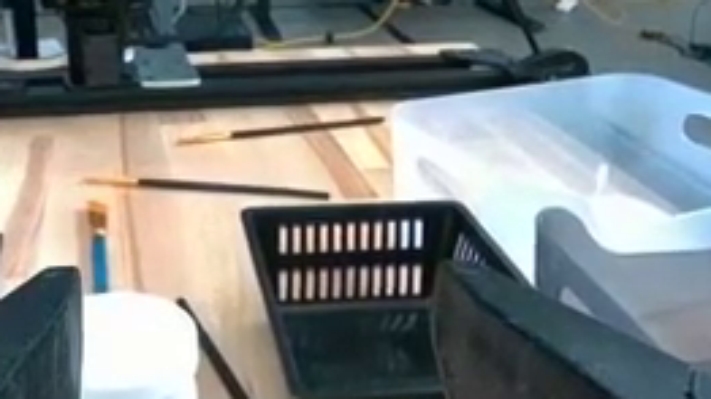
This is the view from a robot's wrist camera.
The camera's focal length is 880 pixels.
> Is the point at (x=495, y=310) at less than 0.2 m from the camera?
Yep
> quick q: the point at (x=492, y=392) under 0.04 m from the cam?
Nope
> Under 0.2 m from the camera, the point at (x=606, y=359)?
Yep
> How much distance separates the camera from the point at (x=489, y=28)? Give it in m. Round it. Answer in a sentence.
That's 4.83 m.
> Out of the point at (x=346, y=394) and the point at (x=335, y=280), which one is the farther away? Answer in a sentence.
The point at (x=335, y=280) is the more distant one.
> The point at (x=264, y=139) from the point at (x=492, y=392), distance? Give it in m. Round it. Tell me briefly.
Roughly 0.60 m in a straight line.
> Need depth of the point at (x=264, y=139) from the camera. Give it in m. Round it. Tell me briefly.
Somewhere near 0.69 m.
